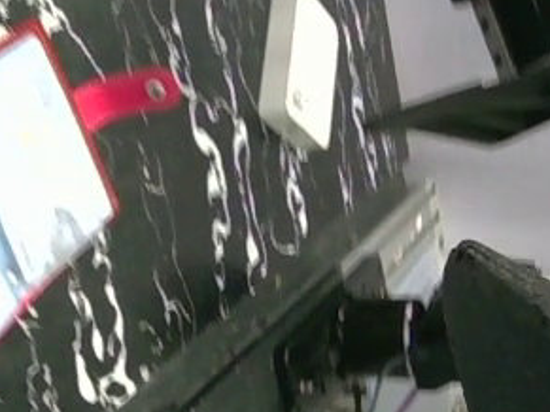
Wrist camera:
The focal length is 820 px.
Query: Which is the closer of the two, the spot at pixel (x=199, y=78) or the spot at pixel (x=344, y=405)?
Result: spot at pixel (x=199, y=78)
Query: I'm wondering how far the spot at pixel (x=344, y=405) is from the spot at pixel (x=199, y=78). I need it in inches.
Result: 11.5
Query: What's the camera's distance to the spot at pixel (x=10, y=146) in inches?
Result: 13.4
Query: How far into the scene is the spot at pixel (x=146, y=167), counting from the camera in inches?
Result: 17.3
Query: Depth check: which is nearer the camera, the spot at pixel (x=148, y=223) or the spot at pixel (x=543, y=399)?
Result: spot at pixel (x=543, y=399)
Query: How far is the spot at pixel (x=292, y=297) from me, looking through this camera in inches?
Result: 23.3
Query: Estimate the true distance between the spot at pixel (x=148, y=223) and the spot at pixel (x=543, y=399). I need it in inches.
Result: 13.7
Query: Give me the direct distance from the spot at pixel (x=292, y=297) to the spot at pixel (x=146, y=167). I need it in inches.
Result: 7.5
